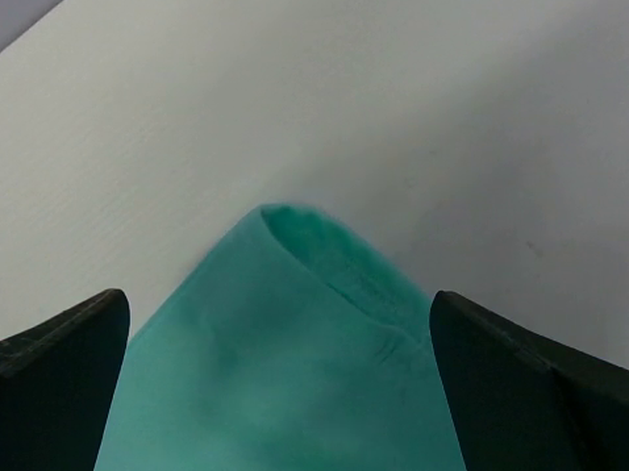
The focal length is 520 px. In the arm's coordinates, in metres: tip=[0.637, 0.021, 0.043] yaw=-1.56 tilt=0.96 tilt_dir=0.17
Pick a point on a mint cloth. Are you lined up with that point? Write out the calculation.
Mint cloth: pixel (279, 415)
Spot straight below the gripper: (289, 289)
Gap right in the picture ≈ -0.004 m
Gap up in the picture ≈ -0.043 m
Picture right, in the arm's axes = (cos(yaw), sin(yaw)) = (cos(-1.56), sin(-1.56)) = (0.011, -1.000)
Picture up, in the arm's axes = (-sin(yaw), cos(yaw)) = (1.000, 0.011)
Move = gap right · picture right + gap up · picture up = -0.004 · (0.011, -1.000) + (-0.043) · (1.000, 0.011) = (-0.043, 0.004) m
New position = tip + move = (0.637, 0.021) + (-0.043, 0.004) = (0.594, 0.025) m
Distance to move = √((-0.043)² + 0.004²) = 0.043 m
Lined up (within 0.02 m)? 0.043 ≥ 0.02, so no
